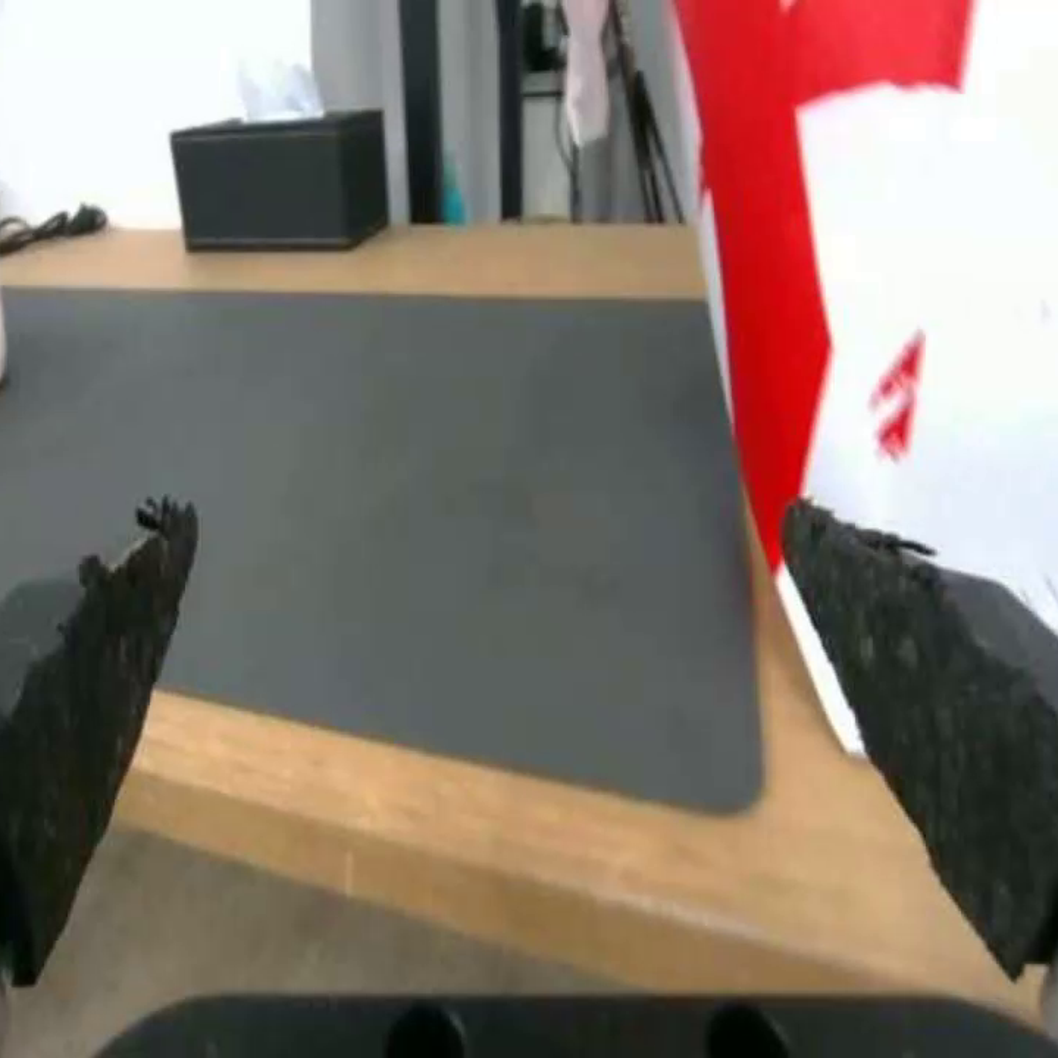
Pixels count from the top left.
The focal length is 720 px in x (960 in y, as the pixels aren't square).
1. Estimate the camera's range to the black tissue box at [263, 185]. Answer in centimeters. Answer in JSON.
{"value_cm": 75.2}
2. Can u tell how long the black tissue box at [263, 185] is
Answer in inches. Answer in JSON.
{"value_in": 9.0}
